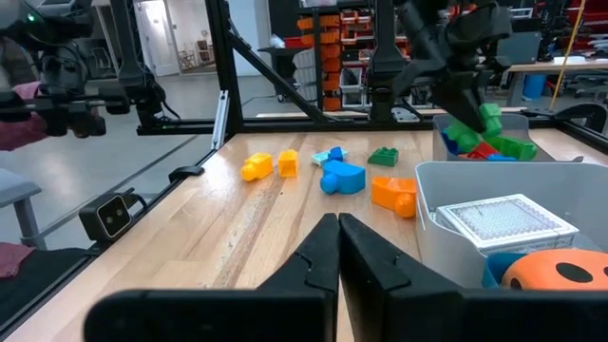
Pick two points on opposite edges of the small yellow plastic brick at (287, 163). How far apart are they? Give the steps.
Actual span ≈ 4.6 cm
Edge pixels: (287, 150), (287, 176)
Span in the image = 176 − 150 = 26 px
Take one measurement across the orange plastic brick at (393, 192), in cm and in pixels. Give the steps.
Actual span ≈ 4.4 cm
Edge pixels: (393, 178), (393, 210)
Span in the image = 210 − 178 = 32 px
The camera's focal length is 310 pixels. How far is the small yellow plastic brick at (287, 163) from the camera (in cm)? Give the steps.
Depth = focal length × actual span ÷ span in the image = 310 × 4.6 ÷ 26 = 54.8 cm
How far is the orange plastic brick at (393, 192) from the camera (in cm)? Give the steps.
Depth = focal length × actual span ÷ span in the image = 310 × 4.4 ÷ 32 = 42.6 cm
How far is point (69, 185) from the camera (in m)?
2.497
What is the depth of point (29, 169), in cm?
283.3
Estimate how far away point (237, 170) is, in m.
0.577
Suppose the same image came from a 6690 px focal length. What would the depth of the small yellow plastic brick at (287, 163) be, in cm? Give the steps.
Depth = focal length × actual span ÷ span in the image = 6690 × 4.6 ÷ 26 = 1183.6 cm
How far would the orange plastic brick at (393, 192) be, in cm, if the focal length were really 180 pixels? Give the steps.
Depth = focal length × actual span ÷ span in the image = 180 × 4.4 ÷ 32 = 24.8 cm
